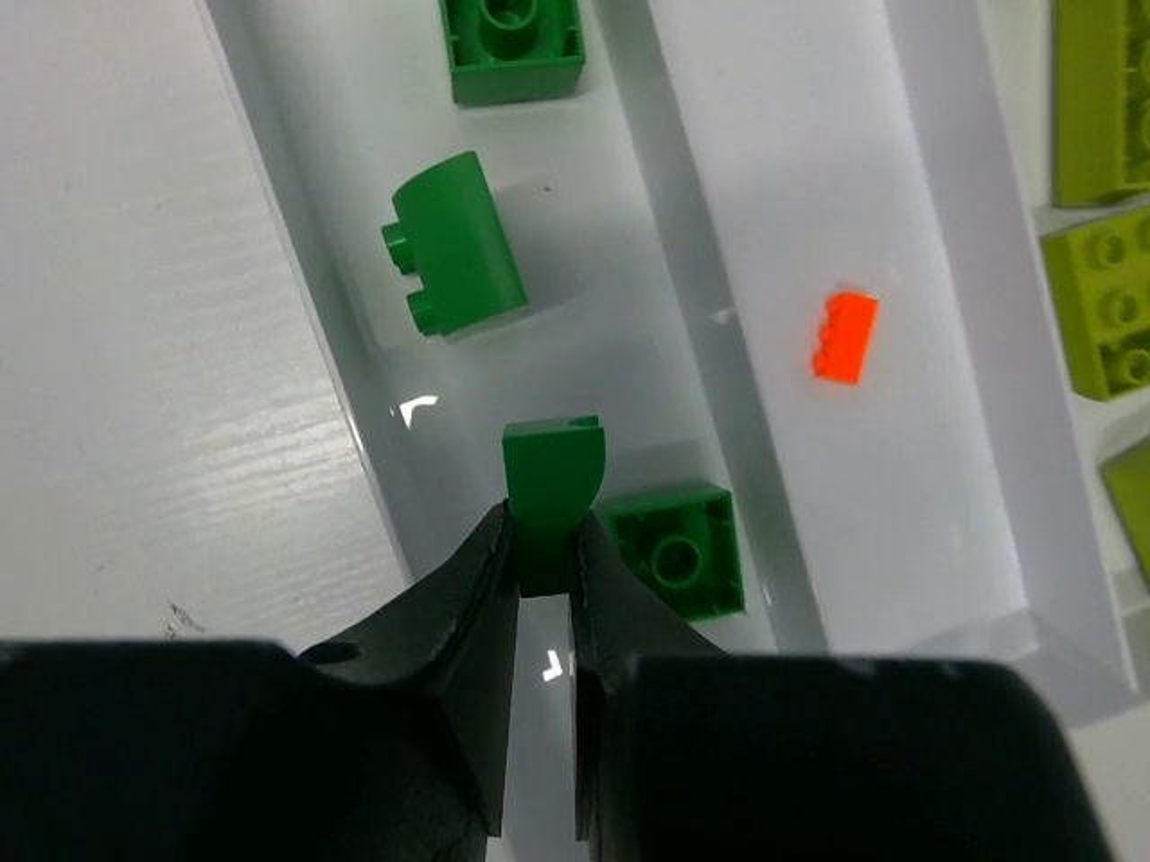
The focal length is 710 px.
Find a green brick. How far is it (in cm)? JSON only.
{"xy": [1100, 259], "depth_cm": 18.3}
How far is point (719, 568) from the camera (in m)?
0.180
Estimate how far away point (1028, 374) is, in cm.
18.9
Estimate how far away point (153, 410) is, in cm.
17.9
